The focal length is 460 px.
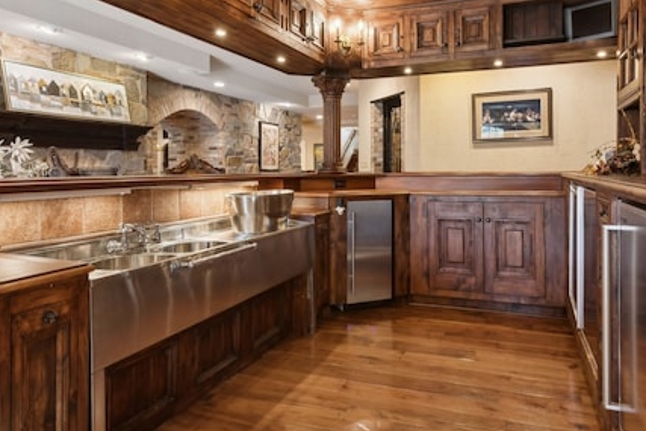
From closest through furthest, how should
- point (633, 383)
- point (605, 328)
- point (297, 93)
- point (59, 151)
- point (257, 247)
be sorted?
point (633, 383) → point (605, 328) → point (257, 247) → point (59, 151) → point (297, 93)

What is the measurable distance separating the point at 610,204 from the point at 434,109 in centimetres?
498

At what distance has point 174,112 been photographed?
22.4ft

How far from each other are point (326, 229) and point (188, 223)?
109cm

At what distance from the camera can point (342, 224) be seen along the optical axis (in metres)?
3.52

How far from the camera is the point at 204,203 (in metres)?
2.91

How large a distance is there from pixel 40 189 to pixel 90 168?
4126mm

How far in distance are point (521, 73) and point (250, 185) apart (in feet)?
13.7

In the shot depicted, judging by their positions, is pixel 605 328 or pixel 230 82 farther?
pixel 230 82

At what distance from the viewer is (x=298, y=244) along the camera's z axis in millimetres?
3037

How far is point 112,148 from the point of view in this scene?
5.88 m

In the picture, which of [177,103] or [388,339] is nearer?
[388,339]

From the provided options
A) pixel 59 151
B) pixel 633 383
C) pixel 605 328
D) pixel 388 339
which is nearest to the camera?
pixel 633 383

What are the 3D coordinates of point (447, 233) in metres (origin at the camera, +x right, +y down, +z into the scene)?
(1.01, 0.14, 3.69)

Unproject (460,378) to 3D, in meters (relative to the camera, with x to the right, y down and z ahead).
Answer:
(0.74, 0.86, 2.48)

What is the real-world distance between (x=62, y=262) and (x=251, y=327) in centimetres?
136

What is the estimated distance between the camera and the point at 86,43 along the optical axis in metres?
4.85

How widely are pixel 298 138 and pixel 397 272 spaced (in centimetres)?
678

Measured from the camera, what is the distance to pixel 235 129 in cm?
797

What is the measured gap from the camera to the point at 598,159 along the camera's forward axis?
9.71 feet

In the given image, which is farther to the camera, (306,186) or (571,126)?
(571,126)

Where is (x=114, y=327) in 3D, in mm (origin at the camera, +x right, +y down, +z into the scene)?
(-725, 385, 1717)

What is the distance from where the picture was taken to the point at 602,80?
5.25m
